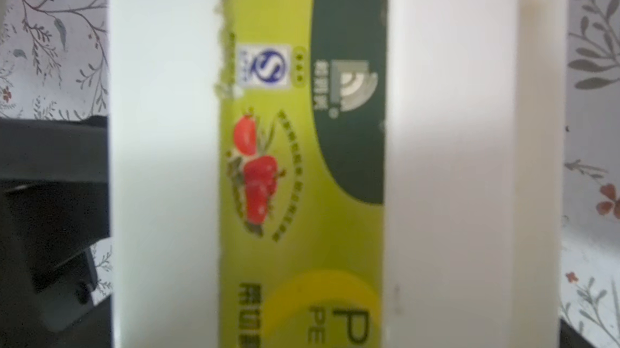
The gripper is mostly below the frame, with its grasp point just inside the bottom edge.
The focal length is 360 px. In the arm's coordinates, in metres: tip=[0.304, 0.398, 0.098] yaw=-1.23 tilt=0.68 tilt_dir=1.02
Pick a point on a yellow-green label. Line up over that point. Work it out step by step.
Yellow-green label: pixel (305, 17)
Going straight down, the gripper lands at: (361, 342)
Gap right in the image ~ 0.009 m (measured parallel to the ground, though from here the point appears left of the landing spot)
Gap up in the image ~ 0.067 m
Image right, in the arm's axes = (cos(yaw), sin(yaw)) = (cos(-1.23), sin(-1.23)) = (0.334, -0.942)
Image up, in the arm's axes = (-sin(yaw), cos(yaw)) = (0.942, 0.334)
Move = gap right * image right + gap up * image up = 0.009 * (0.334, -0.942) + 0.067 * (0.942, 0.334) = (0.066, 0.014) m
Goal = tip + move = (0.304, 0.398) + (0.066, 0.014) = (0.370, 0.412) m
Length of the move = sqrt(0.066**2 + 0.014**2) = 0.067 m
Already lined up (within 0.02 m)? 0.067 >= 0.02, so no
